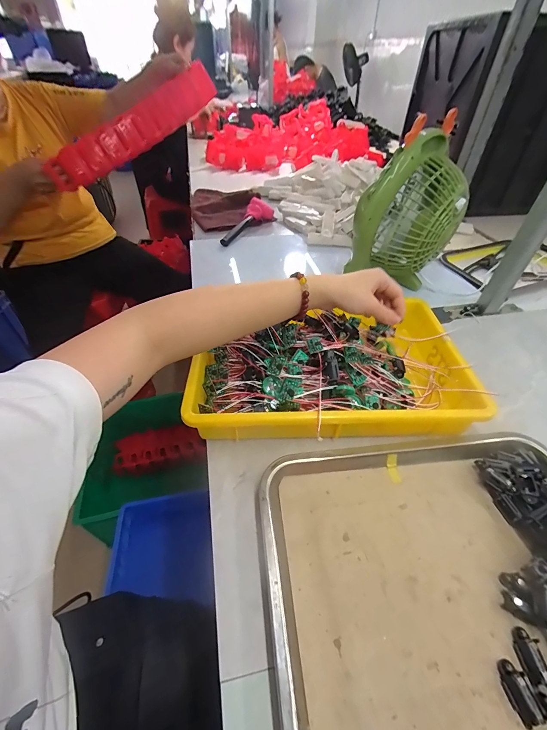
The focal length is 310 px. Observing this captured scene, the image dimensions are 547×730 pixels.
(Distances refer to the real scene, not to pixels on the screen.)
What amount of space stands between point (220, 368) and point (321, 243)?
1.723ft

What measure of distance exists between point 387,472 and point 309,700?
21.2 centimetres

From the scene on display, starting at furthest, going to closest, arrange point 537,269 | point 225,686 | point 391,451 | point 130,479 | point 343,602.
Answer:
point 130,479 > point 537,269 > point 391,451 > point 343,602 > point 225,686

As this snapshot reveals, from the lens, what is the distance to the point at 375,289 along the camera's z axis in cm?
39.8

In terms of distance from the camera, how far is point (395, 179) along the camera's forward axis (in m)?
0.506

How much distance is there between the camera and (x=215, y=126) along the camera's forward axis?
5.756 feet

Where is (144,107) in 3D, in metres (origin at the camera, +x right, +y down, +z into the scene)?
(-0.304, -0.607, 0.741)

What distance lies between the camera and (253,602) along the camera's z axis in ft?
0.944

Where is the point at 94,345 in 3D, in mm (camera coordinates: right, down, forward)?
(-167, -18, 293)

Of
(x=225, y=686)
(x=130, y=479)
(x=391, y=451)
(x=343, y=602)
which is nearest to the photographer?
(x=225, y=686)

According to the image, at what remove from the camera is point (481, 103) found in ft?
1.978

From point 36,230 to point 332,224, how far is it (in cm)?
84.9

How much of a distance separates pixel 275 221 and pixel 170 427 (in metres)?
0.807

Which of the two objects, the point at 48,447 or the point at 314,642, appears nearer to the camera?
the point at 48,447

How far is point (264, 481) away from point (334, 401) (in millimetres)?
121

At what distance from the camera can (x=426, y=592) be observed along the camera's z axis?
287mm

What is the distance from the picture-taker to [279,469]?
1.178 ft

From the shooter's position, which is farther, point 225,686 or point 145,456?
point 145,456

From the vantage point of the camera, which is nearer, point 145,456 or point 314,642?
point 314,642

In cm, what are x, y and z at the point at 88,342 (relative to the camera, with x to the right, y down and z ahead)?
(-17.2, -2.1, 29.1)

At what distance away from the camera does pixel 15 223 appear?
0.880m

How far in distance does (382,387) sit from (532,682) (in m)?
0.289

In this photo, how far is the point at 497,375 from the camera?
48.6 centimetres
